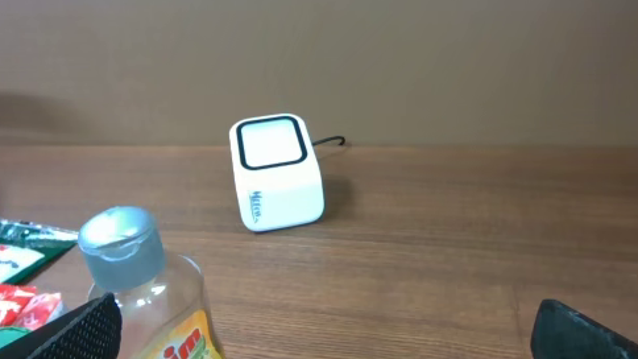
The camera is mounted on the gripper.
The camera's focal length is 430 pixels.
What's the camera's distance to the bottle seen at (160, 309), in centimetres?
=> 18.9 centimetres
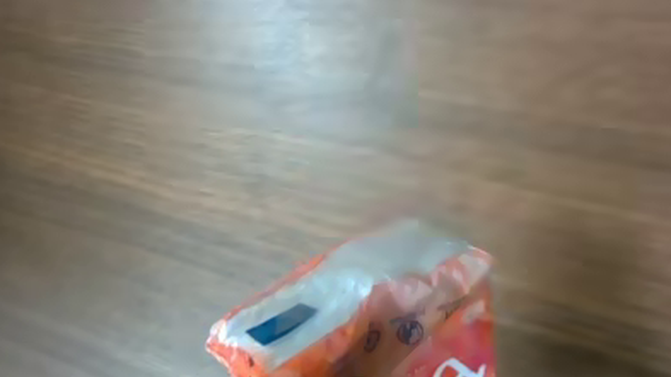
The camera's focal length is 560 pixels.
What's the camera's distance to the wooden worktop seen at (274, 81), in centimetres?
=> 19.4 centimetres
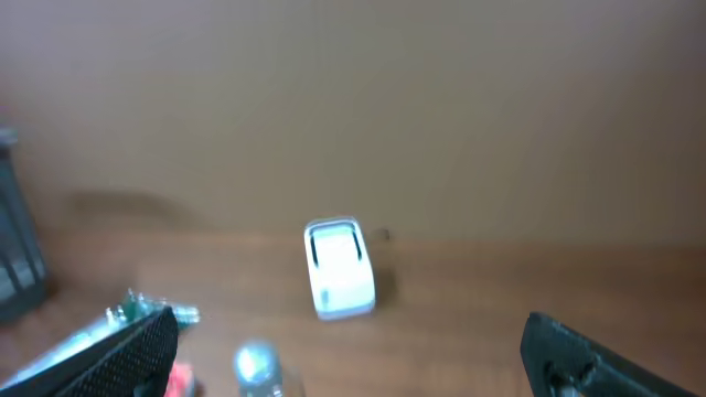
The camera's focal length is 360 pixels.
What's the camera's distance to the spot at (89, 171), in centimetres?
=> 82.4 centimetres
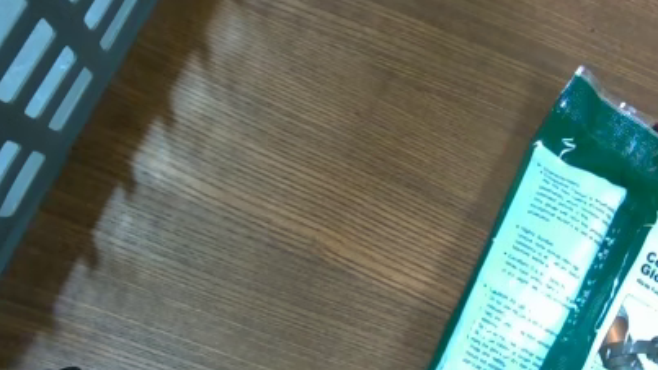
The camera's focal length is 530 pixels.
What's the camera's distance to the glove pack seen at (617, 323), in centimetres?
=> 25.0 centimetres
